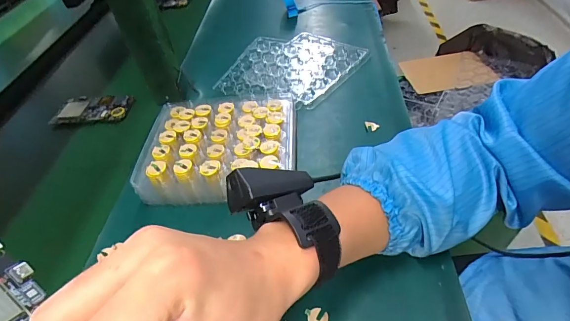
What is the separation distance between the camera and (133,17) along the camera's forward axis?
0.399 metres

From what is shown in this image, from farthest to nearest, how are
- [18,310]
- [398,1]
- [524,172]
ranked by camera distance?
[398,1]
[524,172]
[18,310]

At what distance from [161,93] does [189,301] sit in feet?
1.267

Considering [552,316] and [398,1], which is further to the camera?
[398,1]

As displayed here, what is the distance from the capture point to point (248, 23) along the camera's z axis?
805mm

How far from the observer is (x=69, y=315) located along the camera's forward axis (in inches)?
5.95

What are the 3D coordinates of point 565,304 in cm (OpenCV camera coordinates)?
(32.6, 16.7, 40.1)

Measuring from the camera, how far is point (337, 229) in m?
0.239

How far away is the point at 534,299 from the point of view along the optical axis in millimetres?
423

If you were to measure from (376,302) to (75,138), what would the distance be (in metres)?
0.463

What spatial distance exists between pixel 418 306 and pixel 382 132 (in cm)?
22.0

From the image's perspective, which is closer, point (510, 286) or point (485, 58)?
point (510, 286)

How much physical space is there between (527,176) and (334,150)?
20.0 centimetres

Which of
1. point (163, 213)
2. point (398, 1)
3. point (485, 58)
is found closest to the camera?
point (163, 213)

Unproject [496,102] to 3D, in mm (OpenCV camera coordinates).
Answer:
(187, -51, 305)

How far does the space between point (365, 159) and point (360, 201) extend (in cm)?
4.3

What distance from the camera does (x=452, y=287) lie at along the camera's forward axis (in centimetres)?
30.0

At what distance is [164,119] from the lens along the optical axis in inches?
16.96

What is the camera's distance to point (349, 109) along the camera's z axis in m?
0.480

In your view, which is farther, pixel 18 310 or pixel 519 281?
pixel 519 281

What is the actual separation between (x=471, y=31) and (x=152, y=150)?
68.7cm

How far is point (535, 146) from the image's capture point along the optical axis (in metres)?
0.270

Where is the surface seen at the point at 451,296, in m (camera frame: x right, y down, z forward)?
(0.142, 0.116, 0.295)
